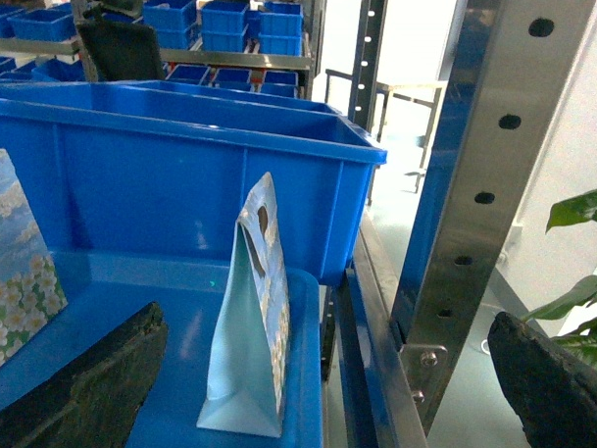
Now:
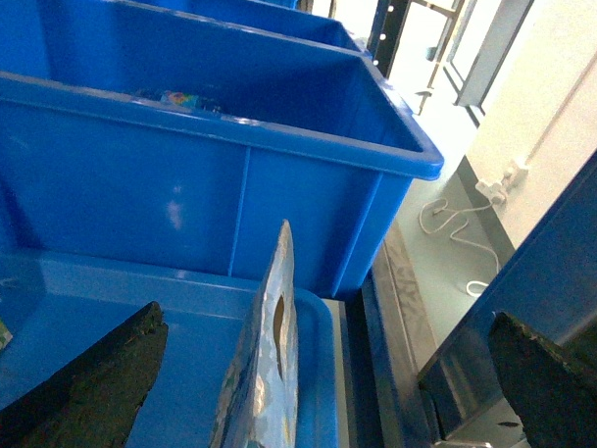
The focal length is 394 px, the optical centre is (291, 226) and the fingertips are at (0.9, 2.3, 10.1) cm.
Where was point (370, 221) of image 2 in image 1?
[341, 204]
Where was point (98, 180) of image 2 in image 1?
[136, 185]
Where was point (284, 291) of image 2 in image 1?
[267, 205]
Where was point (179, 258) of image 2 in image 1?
[197, 249]
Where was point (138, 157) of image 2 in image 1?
[165, 163]
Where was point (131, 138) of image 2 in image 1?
[159, 148]
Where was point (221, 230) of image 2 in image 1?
[228, 221]
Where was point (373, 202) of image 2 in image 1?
[340, 185]
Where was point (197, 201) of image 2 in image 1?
[209, 197]
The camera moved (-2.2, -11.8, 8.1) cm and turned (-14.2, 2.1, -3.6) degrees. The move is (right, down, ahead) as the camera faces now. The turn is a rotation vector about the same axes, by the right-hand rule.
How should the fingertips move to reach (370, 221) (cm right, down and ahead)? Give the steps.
Match in image 1: (341, 204)
Lens distortion: small
Corrected for the turn = (341, 204) rotated by (14.2, -2.1, 3.6) degrees = (333, 106)
Disparity in y = 106 − 221 = -115 px
Pixels from centre = 106 − 226 = -120 px
Depth = (focal length × move down − pixels from centre × move ahead) / disparity = (394 × (-11.8) − (-120) × 8.1) / (-115) = (-4649.2 − (-972)) / (-115) = -3677.2 / (-115) = 32.0 cm
Right of the camera = (x − centre x) × depth / focal length = (370 − 291) × 32.0 / 394 = 6.4 cm
Down from the camera = (y − centre y) × depth / focal length = (221 − 226) × 32.0 / 394 = -0.4 cm
Offset = (right, down, depth) − fingertips = (6.4, -0.4, 32.0) − (0.9, 2.3, 10.1) = (5.5, -2.7, 21.9) cm
Would the fingertips close on that exact spot? no
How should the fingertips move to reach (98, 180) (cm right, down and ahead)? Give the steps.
Match in image 1: (136, 185)
Lens distortion: small
Corrected for the turn = (136, 185) rotated by (14.2, -2.1, 3.6) degrees = (115, 69)
Disparity in y = 69 − 180 = -111 px
Pixels from centre = 69 − 226 = -157 px
Depth = (focal length × move down − pixels from centre × move ahead) / disparity = (394 × (-11.8) − (-157) × 8.1) / (-111) = (-4649.2 − (-1271.7)) / (-111) = -3377.5 / (-111) = 30.4 cm
Right of the camera ≈ -15.1 cm
Down from the camera ≈ -3.6 cm
Offset = (right, down, depth) − fingertips = (-15.1, -3.6, 30.4) − (0.9, 2.3, 10.1) = (-16.0, -5.9, 20.3) cm
Would the fingertips close on that exact spot? no
